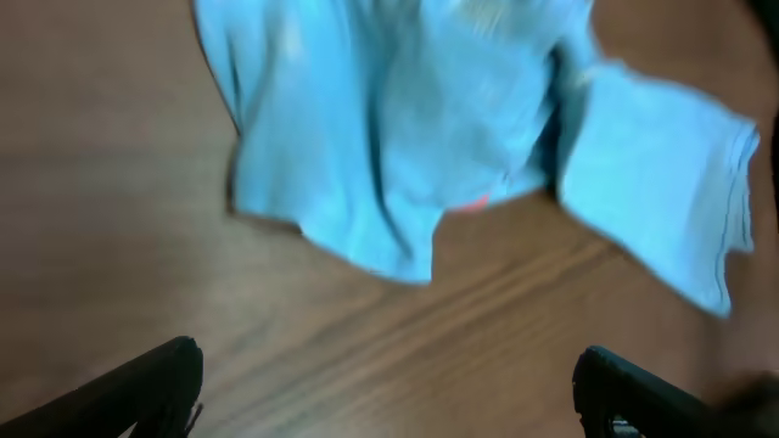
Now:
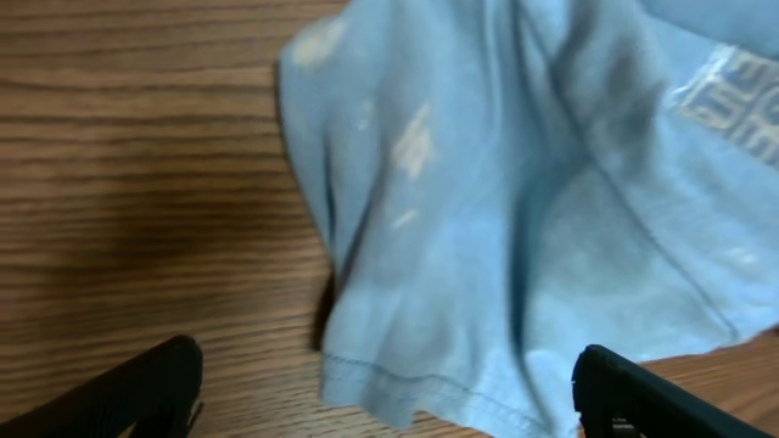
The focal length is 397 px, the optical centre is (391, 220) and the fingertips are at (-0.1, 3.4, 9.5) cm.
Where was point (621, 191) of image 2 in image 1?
[417, 58]
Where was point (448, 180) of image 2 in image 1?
[317, 67]
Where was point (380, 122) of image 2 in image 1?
[266, 24]
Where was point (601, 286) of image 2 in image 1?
[424, 132]
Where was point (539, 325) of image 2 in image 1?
[391, 175]
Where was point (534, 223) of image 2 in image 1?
[378, 99]
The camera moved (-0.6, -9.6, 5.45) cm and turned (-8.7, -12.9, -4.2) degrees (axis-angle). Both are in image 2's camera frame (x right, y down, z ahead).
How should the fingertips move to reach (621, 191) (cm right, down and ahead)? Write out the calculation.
Same point in image 1: (417, 58)
Lens distortion: small
Without the rotation = (417, 58) rotated by (8.7, 12.9, 4.2) degrees = (532, -21)
Disparity in y = -21 - 191 = -212 px
Pixels from centre = -21 - 220 = -241 px
Depth = (focal length · move down - pixels from centre · move ahead) / disparity = (397 · (-9.6) - (-241) · 5.45) / (-212) = (-3811.2 - (-1313.45)) / (-212) = -2497.75 / (-212) = 11.8 cm
Right of the camera = (x - centre x) · depth / focal length = (621 - 391) · 11.8 / 397 = 6.8 cm
Down from the camera = (y - centre y) · depth / focal length = (191 - 220) · 11.8 / 397 = -0.9 cm
From the fingertips = (right, down, depth) - fingertips = (6.8, -0.9, 11.8) - (-0.1, 3.4, 9.5) = (6.9, -4.3, 2.3) cm
Between the fingers? no
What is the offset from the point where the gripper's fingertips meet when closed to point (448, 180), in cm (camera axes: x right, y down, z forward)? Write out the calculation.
Same point in image 1: (317, 67)
Lens distortion: small
Without the rotation = (317, 67) rotated by (8.7, 12.9, 4.2) degrees = (420, -7)
Disparity in y = -7 - 180 = -187 px
Pixels from centre = -7 - 220 = -227 px
Depth = (focal length · move down - pixels from centre · move ahead) / disparity = (397 · (-9.6) - (-227) · 5.45) / (-187) = (-3811.2 - (-1237.15)) / (-187) = -2574.05 / (-187) = 13.8 cm
Right of the camera = (x - centre x) · depth / focal length = (448 - 391) · 13.8 / 397 = 2.0 cm
Down from the camera = (y - centre y) · depth / focal length = (180 - 220) · 13.8 / 397 = -1.4 cm
From the fingertips = (right, down, depth) - fingertips = (2.0, -1.4, 13.8) - (-0.1, 3.4, 9.5) = (2.1, -4.8, 4.3) cm
Between the fingers? no
